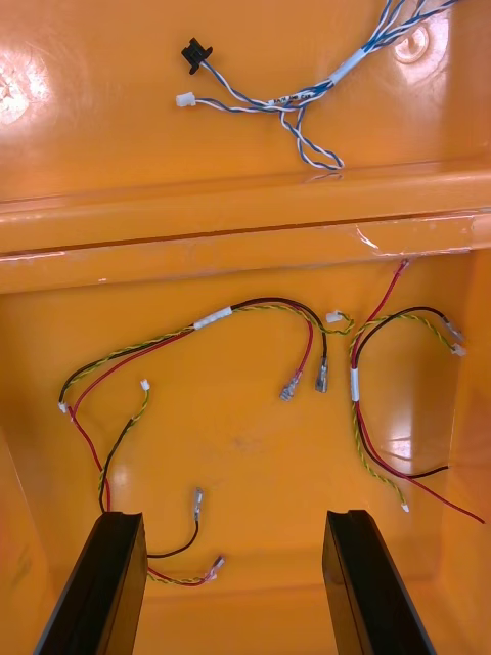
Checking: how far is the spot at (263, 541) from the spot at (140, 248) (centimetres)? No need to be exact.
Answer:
24
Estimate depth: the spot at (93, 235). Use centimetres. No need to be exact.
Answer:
16
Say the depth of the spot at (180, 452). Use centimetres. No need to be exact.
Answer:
27
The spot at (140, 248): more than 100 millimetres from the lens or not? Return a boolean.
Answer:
True
